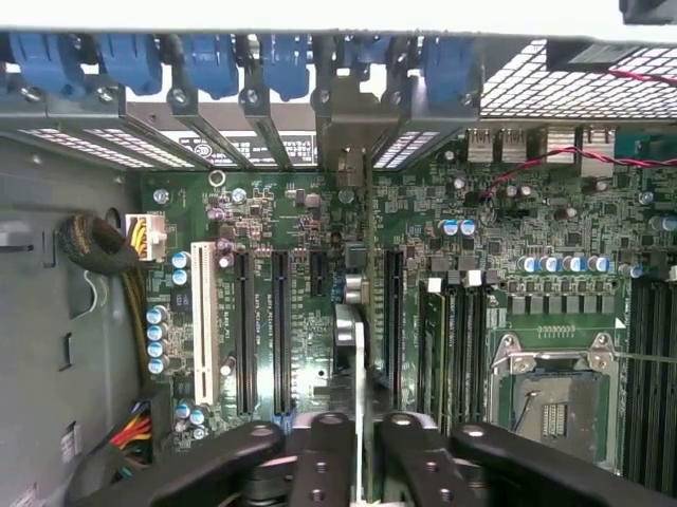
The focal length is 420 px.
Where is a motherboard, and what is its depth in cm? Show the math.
Pixel: (497, 298)
Edges: (148, 287), (640, 309)
Size in pixels = √((640 − 148)² + (309 − 287)²) = 492 px
True size ≈ 27.7 cm
Depth = focal length × true size / size in pixels = 420 × 27.7 / 492 = 23.6 cm
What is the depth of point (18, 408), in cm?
14.3
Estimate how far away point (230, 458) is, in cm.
9.0
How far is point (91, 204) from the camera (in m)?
0.186
